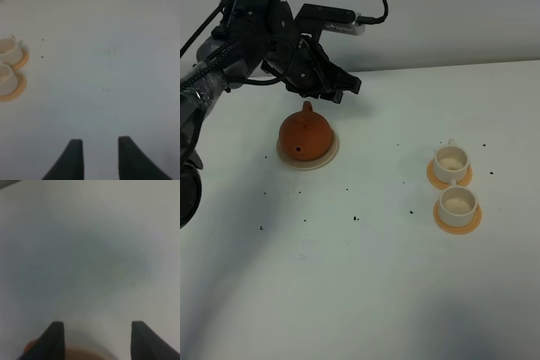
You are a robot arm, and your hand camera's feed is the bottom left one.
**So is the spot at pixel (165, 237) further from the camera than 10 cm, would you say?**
yes

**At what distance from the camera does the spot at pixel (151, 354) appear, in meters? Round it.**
0.09

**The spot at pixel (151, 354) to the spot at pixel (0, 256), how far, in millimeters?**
155

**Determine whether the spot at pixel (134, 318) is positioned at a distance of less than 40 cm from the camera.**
yes

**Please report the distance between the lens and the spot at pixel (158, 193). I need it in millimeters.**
211

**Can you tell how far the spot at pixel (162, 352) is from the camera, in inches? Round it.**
3

